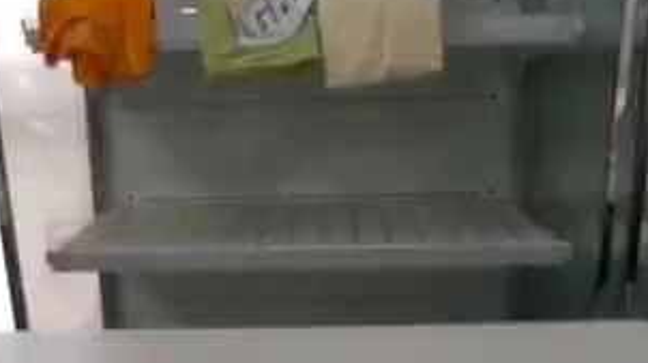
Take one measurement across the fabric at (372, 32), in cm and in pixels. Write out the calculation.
Real span ≈ 18.5 cm
Edges: (322, 37), (440, 26)
Span in pixels = sqrt((440 - 322)^2 + (37 - 26)^2) = 119 px
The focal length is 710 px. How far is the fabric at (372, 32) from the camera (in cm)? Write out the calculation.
Depth = focal length * real span / span in pixels = 710 * 18.5 / 119 = 110.4 cm
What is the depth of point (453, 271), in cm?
157.0
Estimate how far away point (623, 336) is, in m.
0.655
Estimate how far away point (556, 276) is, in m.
1.340
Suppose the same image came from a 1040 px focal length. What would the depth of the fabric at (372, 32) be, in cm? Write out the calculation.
Depth = focal length * real span / span in pixels = 1040 * 18.5 / 119 = 161.7 cm
